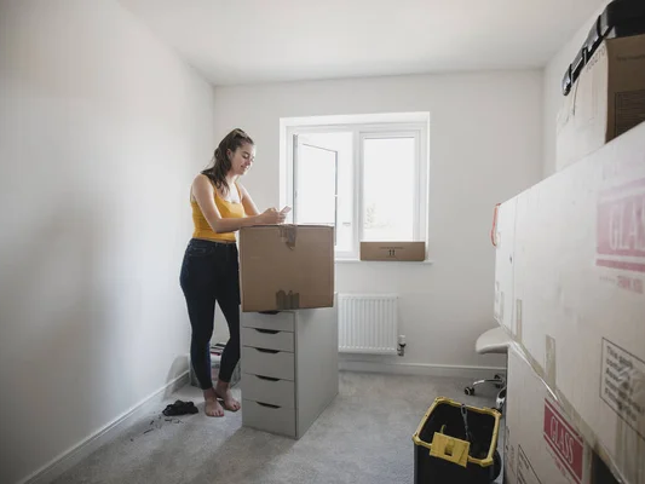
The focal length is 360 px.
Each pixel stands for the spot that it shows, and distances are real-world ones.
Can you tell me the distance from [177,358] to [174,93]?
1770 mm

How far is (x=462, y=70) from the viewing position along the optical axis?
100 inches

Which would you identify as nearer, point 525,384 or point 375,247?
point 525,384

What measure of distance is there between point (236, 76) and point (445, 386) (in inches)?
107

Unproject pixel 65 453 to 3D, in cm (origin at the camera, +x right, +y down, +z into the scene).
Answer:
(-112, 92, 160)

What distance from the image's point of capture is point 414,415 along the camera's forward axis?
2.06m

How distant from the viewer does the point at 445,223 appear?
2.64 meters

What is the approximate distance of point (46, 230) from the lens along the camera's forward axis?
153cm

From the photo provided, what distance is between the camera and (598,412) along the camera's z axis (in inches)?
21.3

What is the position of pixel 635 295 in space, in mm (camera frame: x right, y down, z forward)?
(405, 69, 453)

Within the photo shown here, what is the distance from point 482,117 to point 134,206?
2372mm

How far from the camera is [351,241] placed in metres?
2.99

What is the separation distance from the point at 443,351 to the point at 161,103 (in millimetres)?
2560

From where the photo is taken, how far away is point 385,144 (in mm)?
2949

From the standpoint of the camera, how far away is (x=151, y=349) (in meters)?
2.21

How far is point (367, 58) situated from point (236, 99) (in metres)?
1.11

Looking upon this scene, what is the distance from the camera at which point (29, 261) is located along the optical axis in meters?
1.46

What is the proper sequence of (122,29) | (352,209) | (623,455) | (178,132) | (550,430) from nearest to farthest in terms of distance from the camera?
(623,455) → (550,430) → (122,29) → (178,132) → (352,209)

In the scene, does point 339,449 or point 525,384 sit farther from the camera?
point 339,449

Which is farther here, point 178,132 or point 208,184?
point 178,132

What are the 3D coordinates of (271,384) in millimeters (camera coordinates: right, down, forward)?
(-260, 733, 1867)

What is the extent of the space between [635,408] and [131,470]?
187 centimetres

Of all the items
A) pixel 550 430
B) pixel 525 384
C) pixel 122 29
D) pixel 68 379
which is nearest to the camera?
pixel 550 430
